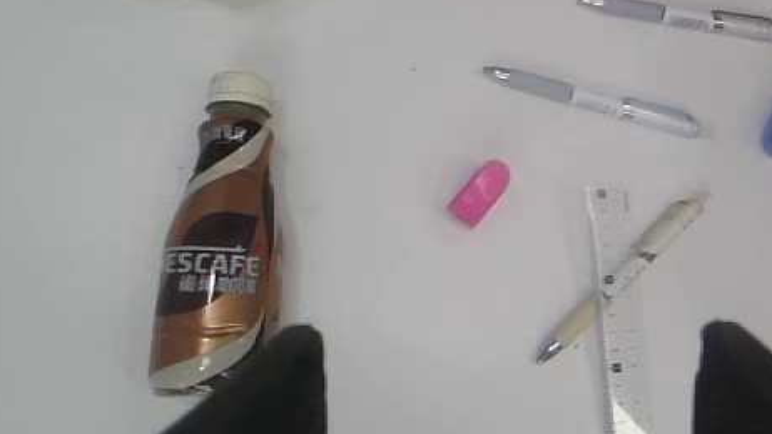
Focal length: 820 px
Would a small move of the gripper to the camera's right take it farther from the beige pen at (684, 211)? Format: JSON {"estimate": "no"}
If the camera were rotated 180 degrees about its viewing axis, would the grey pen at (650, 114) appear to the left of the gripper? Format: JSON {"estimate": "yes"}
